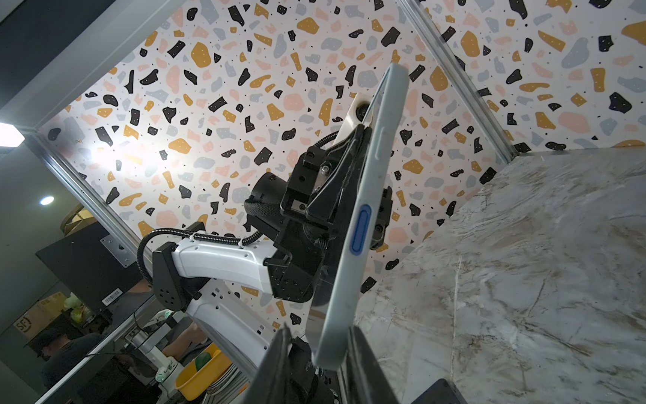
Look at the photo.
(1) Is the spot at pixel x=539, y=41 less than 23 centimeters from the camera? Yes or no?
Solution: No.
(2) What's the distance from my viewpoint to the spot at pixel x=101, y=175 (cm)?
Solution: 72
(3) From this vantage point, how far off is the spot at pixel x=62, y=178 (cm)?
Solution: 69
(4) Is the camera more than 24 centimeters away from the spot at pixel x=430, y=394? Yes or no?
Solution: Yes.
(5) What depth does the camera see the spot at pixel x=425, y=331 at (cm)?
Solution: 50
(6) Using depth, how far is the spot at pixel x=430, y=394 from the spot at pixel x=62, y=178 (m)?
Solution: 0.99
